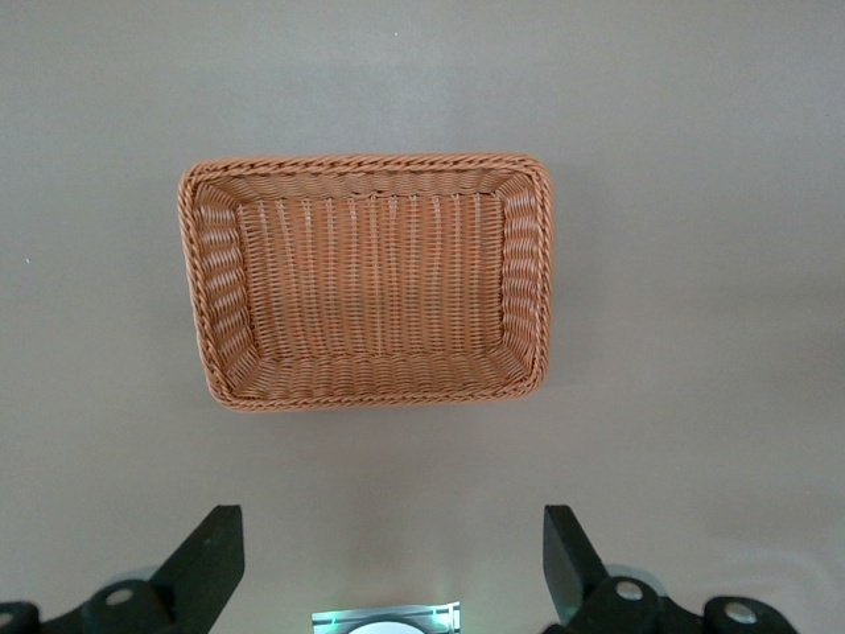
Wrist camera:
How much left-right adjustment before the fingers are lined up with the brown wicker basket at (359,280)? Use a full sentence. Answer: The lateral shift required before the jaws line up with the brown wicker basket at (359,280) is 6.1 cm to the left.
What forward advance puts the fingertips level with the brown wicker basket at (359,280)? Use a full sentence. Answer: Only counting the approach direction, the brown wicker basket at (359,280) is forward of the fingertip plane by 38.8 cm.
